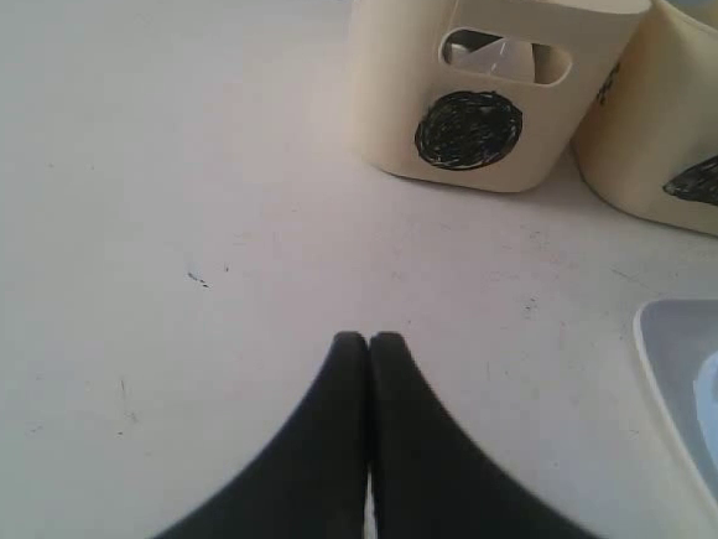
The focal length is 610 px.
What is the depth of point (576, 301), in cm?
36.3
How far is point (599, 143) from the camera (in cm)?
44.6
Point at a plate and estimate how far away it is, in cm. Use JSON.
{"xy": [708, 403], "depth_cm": 31.9}
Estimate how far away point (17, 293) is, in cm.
27.8
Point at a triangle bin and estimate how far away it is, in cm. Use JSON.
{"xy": [696, 105], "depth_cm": 38.0}
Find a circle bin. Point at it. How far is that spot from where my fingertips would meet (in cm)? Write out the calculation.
Where the fingertips would meet: pixel (368, 376), depth ≈ 12.0 cm
Circle bin: pixel (485, 68), depth ≈ 37.2 cm
Forward = object depth - fingertip depth = 37.2 - 12.0 = 25.2 cm
Right of the fingertips ≈ 7.5 cm
Down from the fingertips ≈ -12.0 cm
Straight-line distance = √(forward² + right² + down²) = √(25.2² + 7.5² + (-12.0)²) = 28.9 cm
